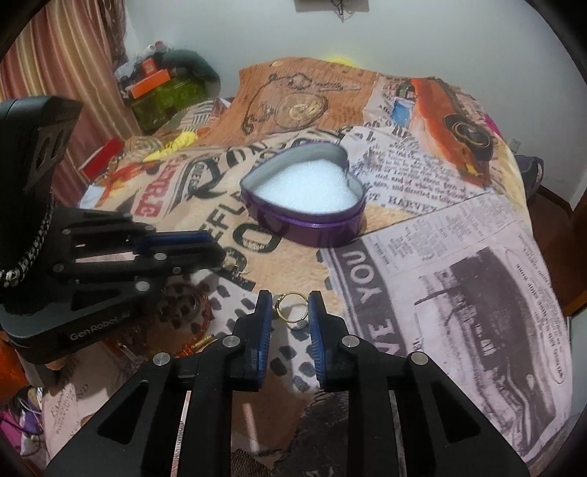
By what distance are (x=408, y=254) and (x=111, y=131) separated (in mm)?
1935

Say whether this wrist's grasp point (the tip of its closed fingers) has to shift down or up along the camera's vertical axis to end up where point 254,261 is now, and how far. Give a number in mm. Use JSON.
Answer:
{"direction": "up", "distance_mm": 23}

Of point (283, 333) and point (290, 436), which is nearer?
point (290, 436)

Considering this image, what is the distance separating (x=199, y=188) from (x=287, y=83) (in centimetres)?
43.3

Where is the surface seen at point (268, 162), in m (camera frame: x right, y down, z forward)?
(-0.015, -0.071, 0.195)

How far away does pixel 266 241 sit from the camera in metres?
0.18

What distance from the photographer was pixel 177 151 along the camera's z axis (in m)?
0.47

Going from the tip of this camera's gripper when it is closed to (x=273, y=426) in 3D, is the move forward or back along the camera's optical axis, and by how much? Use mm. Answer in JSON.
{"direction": "back", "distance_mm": 42}

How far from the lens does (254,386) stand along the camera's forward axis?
6.5 centimetres

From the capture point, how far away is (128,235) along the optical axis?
11.9 centimetres

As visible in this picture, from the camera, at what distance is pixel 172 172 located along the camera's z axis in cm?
27.0

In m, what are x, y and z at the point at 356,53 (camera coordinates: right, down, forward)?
(0.387, -1.042, 0.877)

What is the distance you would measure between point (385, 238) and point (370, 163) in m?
0.10

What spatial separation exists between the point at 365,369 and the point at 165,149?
2.103ft

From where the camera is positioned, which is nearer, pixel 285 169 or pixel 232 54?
pixel 285 169

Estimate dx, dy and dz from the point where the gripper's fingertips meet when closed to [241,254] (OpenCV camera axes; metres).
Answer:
(-0.035, -0.027, 0.044)

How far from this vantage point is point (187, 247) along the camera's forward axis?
12.6 cm

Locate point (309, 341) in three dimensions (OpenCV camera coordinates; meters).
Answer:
(0.014, 0.056, 0.120)

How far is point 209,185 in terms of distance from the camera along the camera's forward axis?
0.751 feet

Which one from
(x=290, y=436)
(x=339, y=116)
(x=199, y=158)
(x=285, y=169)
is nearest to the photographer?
(x=290, y=436)

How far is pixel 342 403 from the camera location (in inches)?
3.64

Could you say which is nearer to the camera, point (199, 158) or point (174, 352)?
point (174, 352)

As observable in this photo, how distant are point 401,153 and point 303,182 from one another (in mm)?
131

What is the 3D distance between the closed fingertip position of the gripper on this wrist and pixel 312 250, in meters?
0.05

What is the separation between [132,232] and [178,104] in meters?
1.57

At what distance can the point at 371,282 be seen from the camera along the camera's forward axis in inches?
5.38

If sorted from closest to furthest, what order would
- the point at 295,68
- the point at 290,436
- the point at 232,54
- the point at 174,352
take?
1. the point at 290,436
2. the point at 174,352
3. the point at 295,68
4. the point at 232,54
